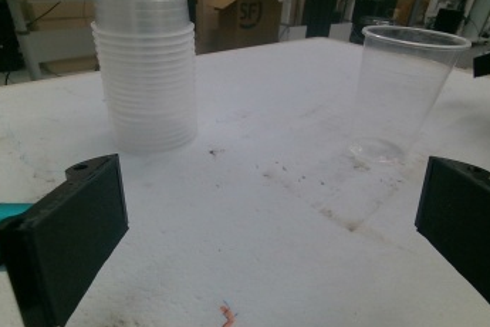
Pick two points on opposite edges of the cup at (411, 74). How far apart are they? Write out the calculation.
Physical size ≈ 10.7 cm
Edges: (401, 161), (417, 28)
Size in the image = √((417 − 401)² + (161 − 28)²) = 134 px
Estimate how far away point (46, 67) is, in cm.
164.5
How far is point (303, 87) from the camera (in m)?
0.40
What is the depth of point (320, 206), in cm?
20.0
